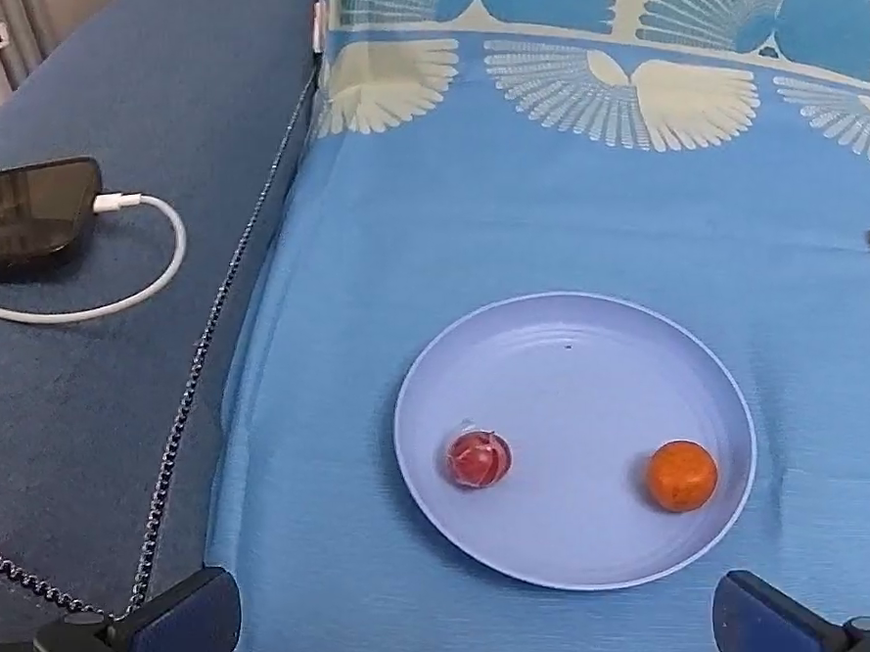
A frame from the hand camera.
Starting at the red fruit @ (479, 458) in the picture, which horizontal direction leads toward the orange fruit @ (679, 477), right or left?
[1] right
[2] left
1
Sweeping the orange fruit @ (679, 477) farther from the red fruit @ (479, 458): fingers go on which side of the orange fruit @ (679, 477), left or right, in the camera view?
[1] right
[2] left
2
Claim one: the orange fruit @ (679, 477) is bigger than the plate @ (587, 384). Claim two: the plate @ (587, 384) is bigger than the orange fruit @ (679, 477). Which claim is false, claim one or claim two?
[1] claim two
[2] claim one
2
Could the robot's hand more easily wrap fully around the orange fruit @ (679, 477) than around the plate @ (587, 384)?
[1] yes
[2] no
1
